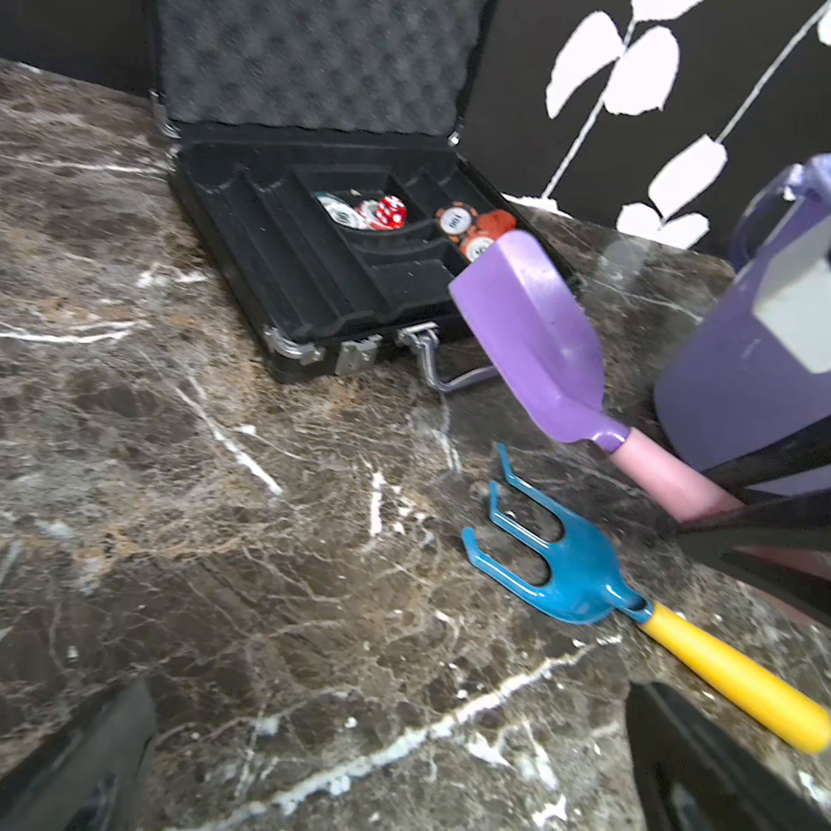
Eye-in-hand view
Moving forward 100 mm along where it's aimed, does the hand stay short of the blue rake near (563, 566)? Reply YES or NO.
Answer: YES
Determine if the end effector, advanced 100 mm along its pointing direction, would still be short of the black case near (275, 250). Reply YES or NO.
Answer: YES
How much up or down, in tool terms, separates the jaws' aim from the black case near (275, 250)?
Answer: 36 mm up
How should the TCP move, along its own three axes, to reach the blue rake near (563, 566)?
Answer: 100 mm to the right, 104 mm down, 152 mm forward
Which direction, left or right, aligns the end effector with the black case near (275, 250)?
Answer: left
